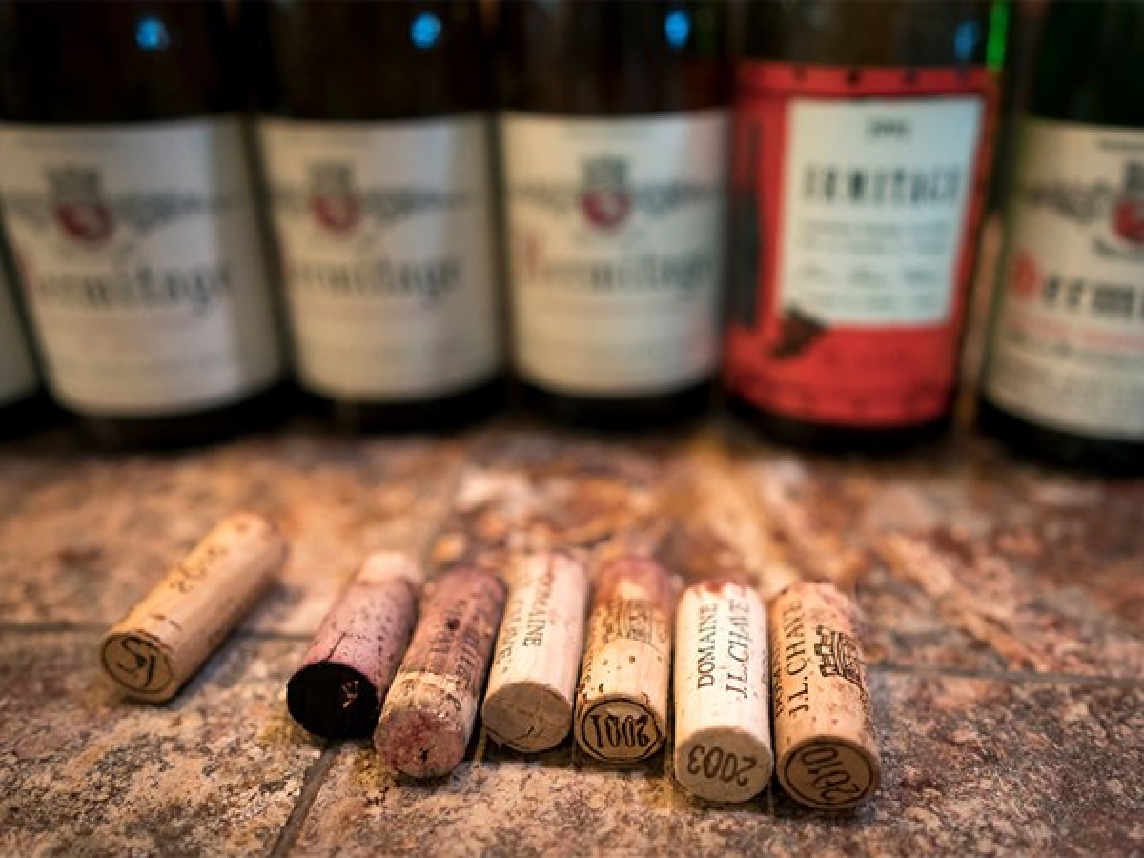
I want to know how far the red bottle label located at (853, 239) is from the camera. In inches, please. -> I'd say 17.5 in.
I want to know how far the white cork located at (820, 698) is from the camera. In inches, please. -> I'd say 12.9 in.
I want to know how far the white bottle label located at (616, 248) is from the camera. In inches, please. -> I'd say 18.4 in.
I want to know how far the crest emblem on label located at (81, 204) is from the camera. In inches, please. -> I'd say 17.6 in.
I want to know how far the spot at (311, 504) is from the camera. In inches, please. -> I'd say 17.8 in.
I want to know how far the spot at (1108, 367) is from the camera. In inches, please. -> I'd say 17.3 in.
